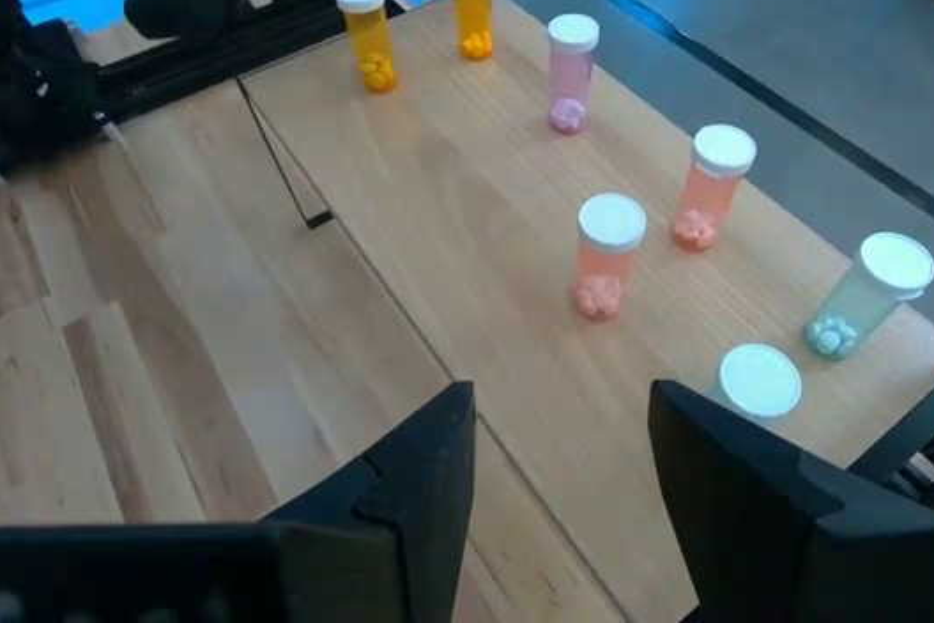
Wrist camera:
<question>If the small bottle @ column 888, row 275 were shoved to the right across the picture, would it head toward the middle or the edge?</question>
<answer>the edge</answer>
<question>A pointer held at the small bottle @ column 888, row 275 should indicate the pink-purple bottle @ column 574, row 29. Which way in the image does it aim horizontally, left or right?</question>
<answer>left</answer>
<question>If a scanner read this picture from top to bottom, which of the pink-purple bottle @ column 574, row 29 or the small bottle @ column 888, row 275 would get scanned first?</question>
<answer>the pink-purple bottle</answer>
